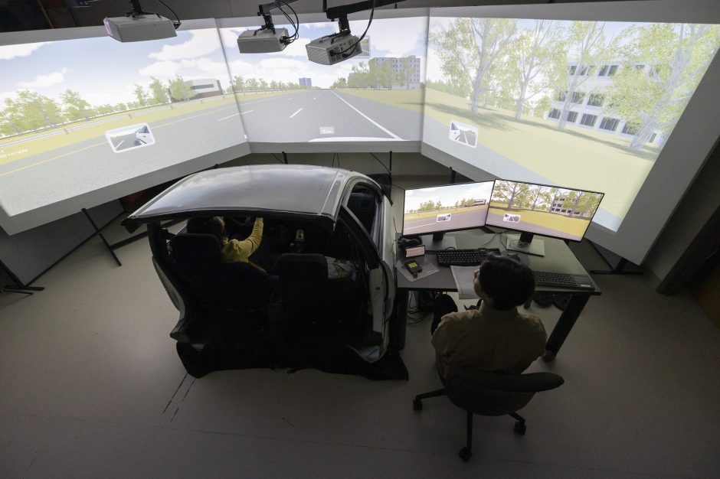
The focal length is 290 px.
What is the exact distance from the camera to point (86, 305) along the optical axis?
2.69m

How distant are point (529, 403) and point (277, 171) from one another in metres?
2.28

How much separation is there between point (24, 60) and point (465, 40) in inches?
155

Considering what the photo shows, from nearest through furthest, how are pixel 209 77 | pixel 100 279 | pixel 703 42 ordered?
1. pixel 703 42
2. pixel 100 279
3. pixel 209 77

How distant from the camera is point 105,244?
3295mm

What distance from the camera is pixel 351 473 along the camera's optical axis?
155 centimetres

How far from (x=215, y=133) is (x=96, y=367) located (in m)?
2.90

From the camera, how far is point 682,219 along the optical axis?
7.35 ft

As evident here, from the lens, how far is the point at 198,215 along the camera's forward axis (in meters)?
1.54

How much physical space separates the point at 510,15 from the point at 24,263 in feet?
17.0

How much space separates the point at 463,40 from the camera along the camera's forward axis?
9.37 ft

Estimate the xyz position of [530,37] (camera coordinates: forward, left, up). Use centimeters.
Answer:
(236, -141, 167)

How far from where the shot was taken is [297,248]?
2385 mm

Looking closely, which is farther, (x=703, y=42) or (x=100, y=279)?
(x=100, y=279)

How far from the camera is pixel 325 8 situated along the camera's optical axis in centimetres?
196

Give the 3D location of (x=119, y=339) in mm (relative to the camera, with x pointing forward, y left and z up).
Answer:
(2348, 1973, -821)

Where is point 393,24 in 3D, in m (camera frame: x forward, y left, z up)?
(3.10, -0.36, 2.33)

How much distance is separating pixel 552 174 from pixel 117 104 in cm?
434

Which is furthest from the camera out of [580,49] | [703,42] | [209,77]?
[209,77]

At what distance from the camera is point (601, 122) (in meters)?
2.11

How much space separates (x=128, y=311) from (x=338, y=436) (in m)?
2.22
